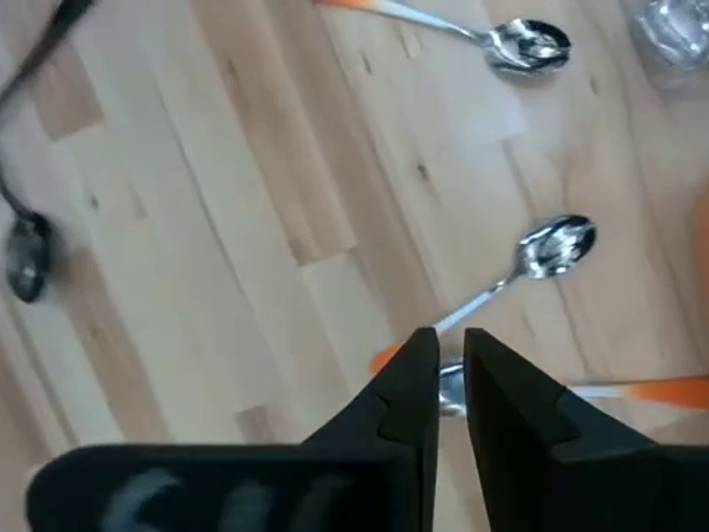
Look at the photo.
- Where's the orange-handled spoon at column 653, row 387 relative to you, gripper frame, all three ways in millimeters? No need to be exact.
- 150 mm to the right; 126 mm down; 166 mm forward
